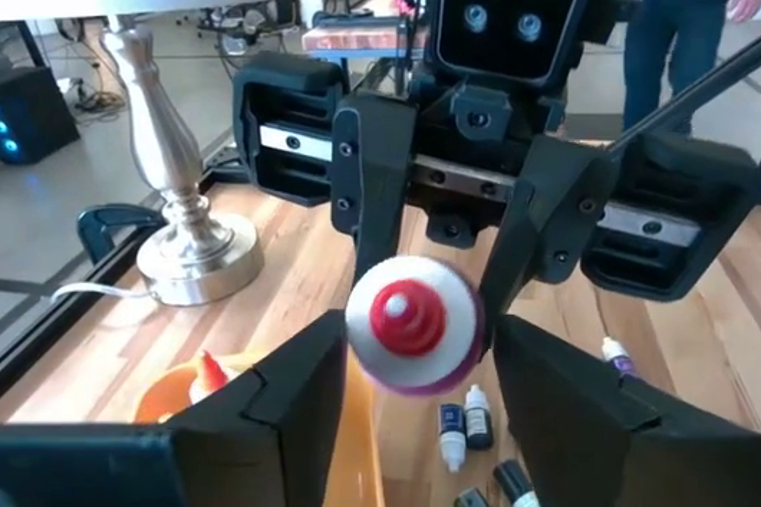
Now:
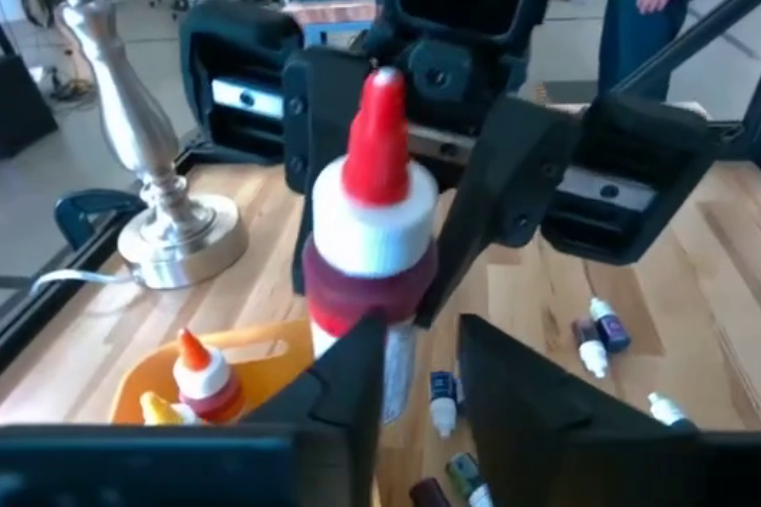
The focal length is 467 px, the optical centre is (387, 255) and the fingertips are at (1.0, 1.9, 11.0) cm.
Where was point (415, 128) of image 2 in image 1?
[457, 168]
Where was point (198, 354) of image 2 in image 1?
[216, 375]
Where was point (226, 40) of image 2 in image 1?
[276, 90]
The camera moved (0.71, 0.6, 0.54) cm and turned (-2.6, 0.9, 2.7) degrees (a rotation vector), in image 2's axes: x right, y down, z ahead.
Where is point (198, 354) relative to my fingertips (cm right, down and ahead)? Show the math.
In image 1: (216, 375)
Lens distortion: small
With the camera's turn undone = (216, 375) rotated by (2.6, -0.9, -2.7) degrees = (215, 361)
Shift in x = 215 - 198 = 17 px
Pixels from centre = 215 - 387 = -172 px
Depth = (focal length * move right - pixels from centre * move ahead) / shift = (467 * 0.71 - (-172) * 0.54) / 17 = (331.57 - (-92.88)) / 17 = 424.45 / 17 = 25.0 cm
Right of the camera = (x - centre x) * depth / focal length = (198 - 387) * 25.0 / 467 = -10.1 cm
Down from the camera = (y - centre y) * depth / focal length = (354 - 255) * 25.0 / 467 = 5.3 cm
From the fingertips = (right, down, depth) - fingertips = (-10.1, 5.3, 25.0) - (1.0, 1.9, 11.0) = (-11.1, 3.4, 14.0) cm
Between the fingers? no
